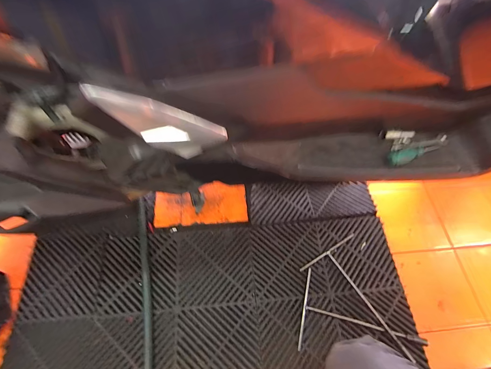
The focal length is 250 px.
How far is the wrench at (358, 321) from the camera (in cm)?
63.8
